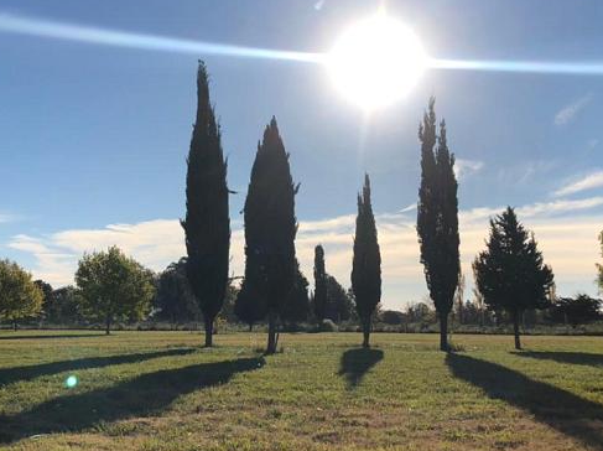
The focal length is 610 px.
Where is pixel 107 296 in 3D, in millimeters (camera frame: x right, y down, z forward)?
(-16333, 5993, 50197)

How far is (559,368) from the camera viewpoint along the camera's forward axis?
17643 millimetres

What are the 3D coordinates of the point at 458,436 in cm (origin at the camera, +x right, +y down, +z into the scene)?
(197, 268, 809)

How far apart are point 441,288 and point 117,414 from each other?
75.8 feet

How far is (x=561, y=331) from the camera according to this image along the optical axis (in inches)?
2068

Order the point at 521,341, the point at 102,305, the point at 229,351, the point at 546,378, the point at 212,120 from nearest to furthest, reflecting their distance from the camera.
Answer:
1. the point at 546,378
2. the point at 229,351
3. the point at 212,120
4. the point at 521,341
5. the point at 102,305

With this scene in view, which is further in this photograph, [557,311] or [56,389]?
[557,311]

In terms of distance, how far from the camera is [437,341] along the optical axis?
35505 millimetres

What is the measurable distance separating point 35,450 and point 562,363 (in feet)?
55.9

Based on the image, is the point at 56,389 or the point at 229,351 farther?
the point at 229,351

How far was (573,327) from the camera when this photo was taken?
55.4 meters

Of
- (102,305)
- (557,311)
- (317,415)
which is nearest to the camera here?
(317,415)

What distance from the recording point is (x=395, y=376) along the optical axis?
1497 cm

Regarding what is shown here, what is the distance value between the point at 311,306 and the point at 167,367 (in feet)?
198

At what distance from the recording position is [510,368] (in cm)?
1744

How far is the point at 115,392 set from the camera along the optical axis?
10814 millimetres

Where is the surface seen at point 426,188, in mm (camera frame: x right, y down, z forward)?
(5985, -1775, 30640)

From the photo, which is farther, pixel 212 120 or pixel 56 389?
pixel 212 120

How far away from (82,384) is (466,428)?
6.93 m

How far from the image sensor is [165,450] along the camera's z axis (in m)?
6.70

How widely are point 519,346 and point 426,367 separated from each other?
14.7m

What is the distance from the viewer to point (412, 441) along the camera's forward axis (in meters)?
7.69

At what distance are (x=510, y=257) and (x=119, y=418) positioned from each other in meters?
26.8
